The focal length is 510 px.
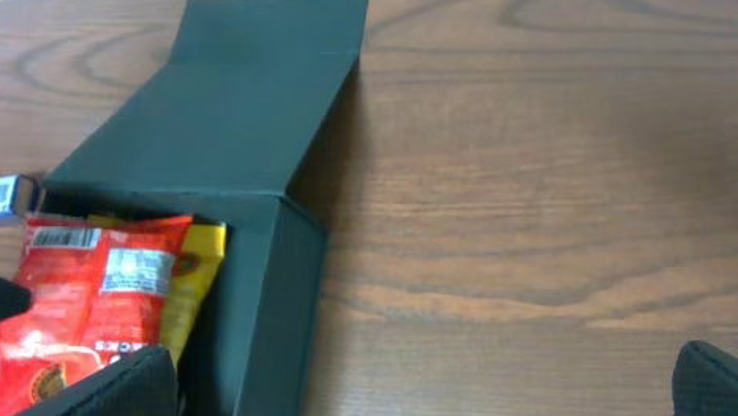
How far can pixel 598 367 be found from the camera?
32.0cm

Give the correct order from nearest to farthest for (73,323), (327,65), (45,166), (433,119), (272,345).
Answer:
1. (272,345)
2. (73,323)
3. (433,119)
4. (327,65)
5. (45,166)

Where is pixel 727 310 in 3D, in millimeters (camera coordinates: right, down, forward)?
(229, 66, 307)

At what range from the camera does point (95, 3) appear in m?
0.593

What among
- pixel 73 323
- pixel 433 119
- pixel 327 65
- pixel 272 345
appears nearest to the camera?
pixel 272 345

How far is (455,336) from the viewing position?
35.4 centimetres

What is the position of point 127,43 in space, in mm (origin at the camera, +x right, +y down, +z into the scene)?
(-251, -172, 555)

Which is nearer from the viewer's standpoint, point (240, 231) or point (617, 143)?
point (617, 143)

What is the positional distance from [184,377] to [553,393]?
27.0 centimetres

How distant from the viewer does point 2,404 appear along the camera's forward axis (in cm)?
35.5

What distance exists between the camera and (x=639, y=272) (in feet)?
1.085

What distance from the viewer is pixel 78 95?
548 mm

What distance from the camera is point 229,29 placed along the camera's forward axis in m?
0.517

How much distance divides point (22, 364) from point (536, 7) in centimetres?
46.5

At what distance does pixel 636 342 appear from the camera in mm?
318

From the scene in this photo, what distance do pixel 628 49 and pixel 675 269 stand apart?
17.8 cm

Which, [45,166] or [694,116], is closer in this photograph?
[694,116]

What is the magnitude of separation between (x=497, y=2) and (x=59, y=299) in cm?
40.9

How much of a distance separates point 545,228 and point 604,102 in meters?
0.112

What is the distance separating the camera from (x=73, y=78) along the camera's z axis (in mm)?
559

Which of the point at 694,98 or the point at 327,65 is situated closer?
the point at 694,98

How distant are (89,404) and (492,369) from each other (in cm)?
30.2

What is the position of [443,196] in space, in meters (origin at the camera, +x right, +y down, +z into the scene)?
(0.058, -0.009, 0.392)
